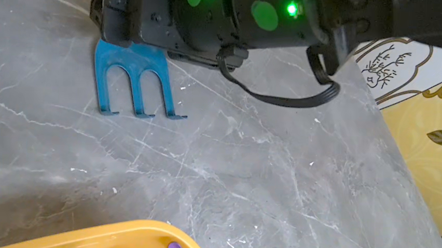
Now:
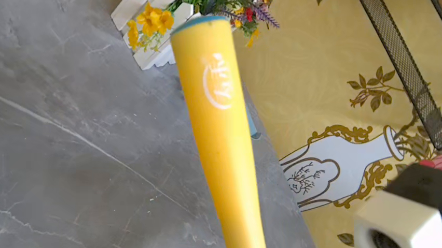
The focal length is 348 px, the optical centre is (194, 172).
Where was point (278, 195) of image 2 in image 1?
[349, 87]
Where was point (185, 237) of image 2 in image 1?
[229, 133]
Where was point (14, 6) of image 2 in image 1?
out of view
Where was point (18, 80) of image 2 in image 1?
out of view
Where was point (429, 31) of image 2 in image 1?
out of view
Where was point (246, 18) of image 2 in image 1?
out of view
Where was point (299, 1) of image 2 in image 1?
out of view
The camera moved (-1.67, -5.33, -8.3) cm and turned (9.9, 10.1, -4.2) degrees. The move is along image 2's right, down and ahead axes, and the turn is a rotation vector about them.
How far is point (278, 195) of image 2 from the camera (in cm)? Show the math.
Same point in image 1: (349, 87)
Lens distortion: small, but non-square pixels can throw off triangulation
Estimated depth ≈ 67.6 cm
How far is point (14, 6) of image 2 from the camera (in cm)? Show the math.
Same point in image 1: out of view, so can't triangulate
Estimated depth ≈ 39.9 cm
